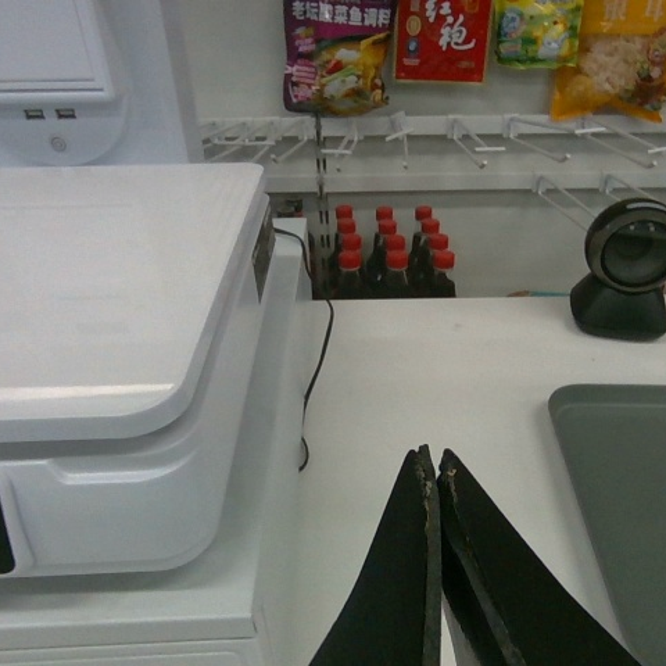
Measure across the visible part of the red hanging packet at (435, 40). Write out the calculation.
Real span: about 14.3 cm
Edge pixels: (395, 39), (487, 42)
Span in the image = sqrt((487 - 395)^2 + (42 - 39)^2) = 92 px
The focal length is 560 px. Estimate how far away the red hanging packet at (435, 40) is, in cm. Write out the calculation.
Depth = focal length * real span / span in the image = 560 * 14.3 / 92 = 87.0 cm
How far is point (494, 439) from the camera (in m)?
0.452
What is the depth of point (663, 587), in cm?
33.5
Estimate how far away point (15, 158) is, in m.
0.471
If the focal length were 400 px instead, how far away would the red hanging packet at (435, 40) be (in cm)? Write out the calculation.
Depth = focal length * real span / span in the image = 400 * 14.3 / 92 = 62.2 cm
